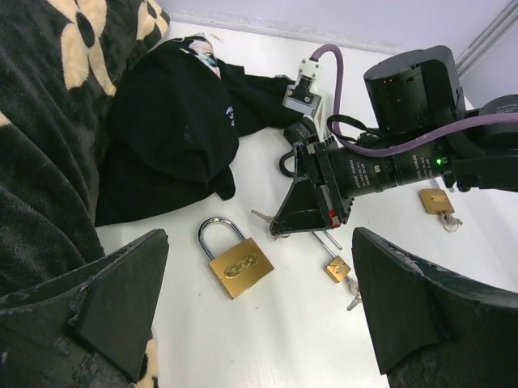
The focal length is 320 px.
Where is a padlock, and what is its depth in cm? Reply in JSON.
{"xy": [238, 268], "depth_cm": 37.2}
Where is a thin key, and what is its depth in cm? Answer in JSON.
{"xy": [351, 306], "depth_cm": 40.9}
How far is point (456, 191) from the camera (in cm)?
60.2
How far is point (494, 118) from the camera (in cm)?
23.7
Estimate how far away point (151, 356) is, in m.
0.304
